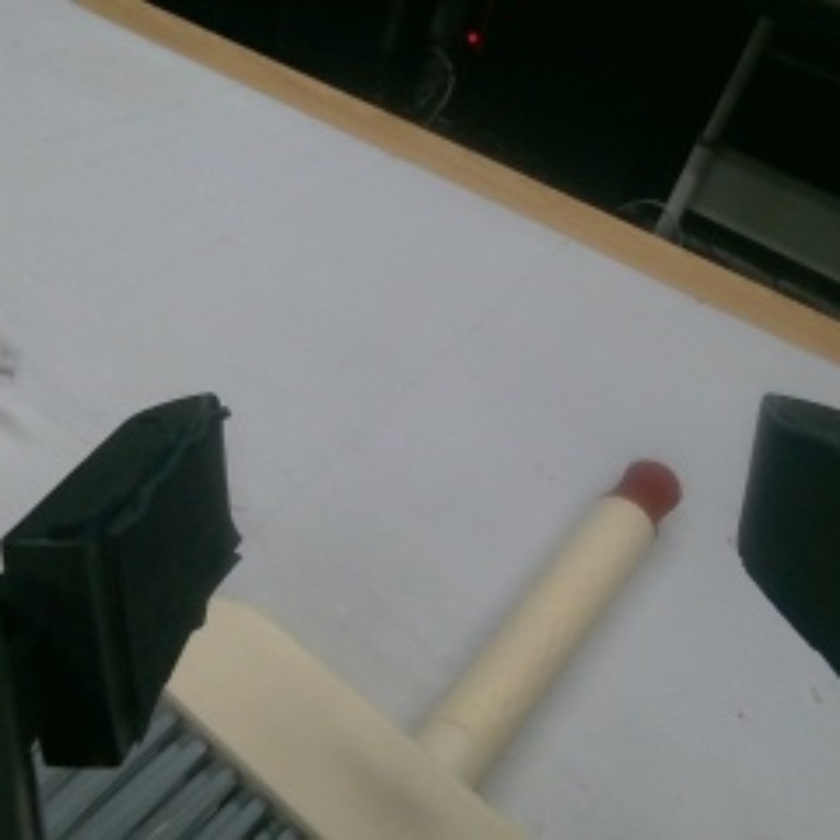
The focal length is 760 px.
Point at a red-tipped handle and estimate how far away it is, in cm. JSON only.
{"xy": [544, 628], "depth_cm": 22.3}
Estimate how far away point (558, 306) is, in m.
0.38
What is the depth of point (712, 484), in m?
0.30
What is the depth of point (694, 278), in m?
0.47
